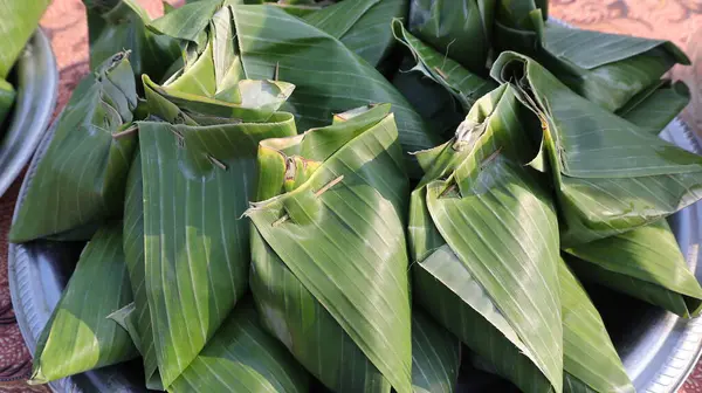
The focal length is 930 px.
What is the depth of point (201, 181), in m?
0.510
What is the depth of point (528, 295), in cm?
48.6
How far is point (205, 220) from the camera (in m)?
0.499
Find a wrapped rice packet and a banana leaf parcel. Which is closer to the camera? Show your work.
Wrapped rice packet: at (84, 158), depth ≈ 56.1 cm
Banana leaf parcel: at (198, 221), depth ≈ 49.9 cm
Comparison: 49.9 < 56.1
Answer: banana leaf parcel
